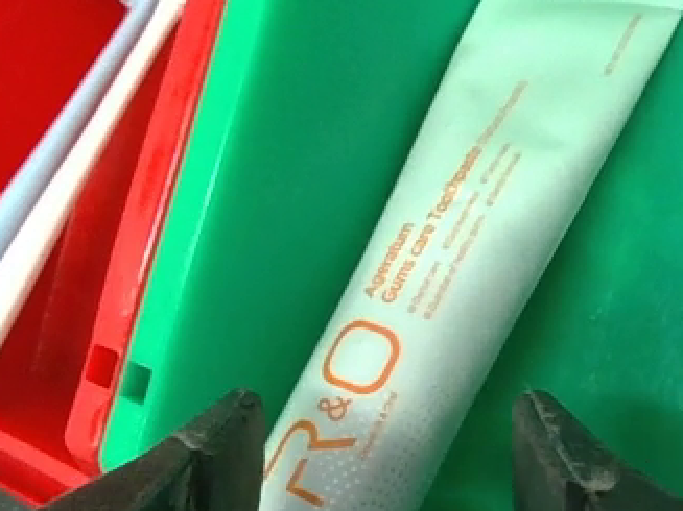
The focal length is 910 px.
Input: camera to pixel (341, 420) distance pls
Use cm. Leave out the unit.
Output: 16.5
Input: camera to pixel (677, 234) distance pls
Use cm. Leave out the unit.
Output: 19.3
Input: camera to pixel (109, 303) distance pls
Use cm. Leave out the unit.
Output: 17.3
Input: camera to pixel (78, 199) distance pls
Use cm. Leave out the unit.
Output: 24.7
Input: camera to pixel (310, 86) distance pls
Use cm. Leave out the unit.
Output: 17.4
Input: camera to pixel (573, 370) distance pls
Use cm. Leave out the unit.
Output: 20.1
